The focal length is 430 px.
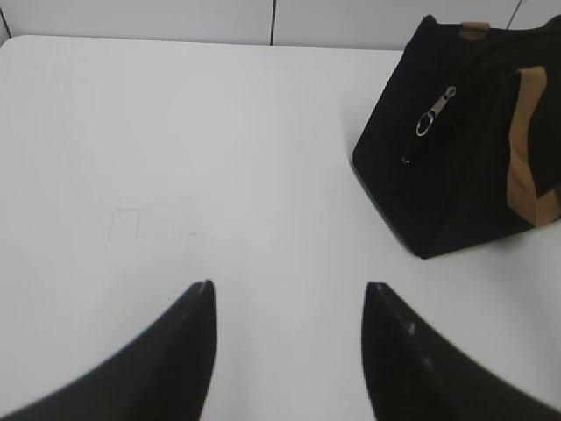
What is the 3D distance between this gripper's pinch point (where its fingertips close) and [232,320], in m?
0.270

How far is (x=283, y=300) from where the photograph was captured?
0.391 meters

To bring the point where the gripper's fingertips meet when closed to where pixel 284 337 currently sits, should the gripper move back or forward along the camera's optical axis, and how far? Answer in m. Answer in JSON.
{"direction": "forward", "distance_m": 0.248}

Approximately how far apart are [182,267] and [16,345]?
0.469 feet

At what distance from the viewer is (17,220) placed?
430mm

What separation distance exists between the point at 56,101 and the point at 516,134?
0.534 metres

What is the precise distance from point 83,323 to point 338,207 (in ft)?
0.885

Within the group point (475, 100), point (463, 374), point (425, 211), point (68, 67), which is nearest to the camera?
point (463, 374)

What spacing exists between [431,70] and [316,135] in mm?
227

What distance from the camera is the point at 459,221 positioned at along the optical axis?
14.96 inches

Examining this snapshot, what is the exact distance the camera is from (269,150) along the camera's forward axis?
20.84 inches

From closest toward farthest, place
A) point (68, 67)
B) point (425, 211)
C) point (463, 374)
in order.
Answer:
point (463, 374)
point (425, 211)
point (68, 67)

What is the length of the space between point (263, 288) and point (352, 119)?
28.7 centimetres

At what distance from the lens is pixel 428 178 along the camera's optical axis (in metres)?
0.383

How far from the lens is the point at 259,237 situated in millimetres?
437

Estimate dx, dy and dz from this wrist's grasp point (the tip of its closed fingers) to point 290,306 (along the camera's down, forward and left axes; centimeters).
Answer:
(6.5, 26.7, -0.4)

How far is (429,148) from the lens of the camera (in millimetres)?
369

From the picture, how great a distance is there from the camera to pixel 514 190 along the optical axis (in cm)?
35.5

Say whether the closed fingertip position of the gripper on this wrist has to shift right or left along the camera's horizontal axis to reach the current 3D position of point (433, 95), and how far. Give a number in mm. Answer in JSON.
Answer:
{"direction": "right", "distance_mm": 118}

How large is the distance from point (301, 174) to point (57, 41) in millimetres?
461

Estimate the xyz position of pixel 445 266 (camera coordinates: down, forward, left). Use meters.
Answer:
(0.067, 0.428, -0.161)

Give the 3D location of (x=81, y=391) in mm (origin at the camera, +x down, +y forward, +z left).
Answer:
(31, 69, 32)

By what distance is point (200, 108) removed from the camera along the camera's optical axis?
577 millimetres

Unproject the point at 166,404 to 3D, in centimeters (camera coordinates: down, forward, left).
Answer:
(3.6, 7.6, 2.1)

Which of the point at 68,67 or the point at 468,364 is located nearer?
the point at 468,364

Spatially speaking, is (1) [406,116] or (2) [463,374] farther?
(1) [406,116]

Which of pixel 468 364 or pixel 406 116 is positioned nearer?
pixel 468 364
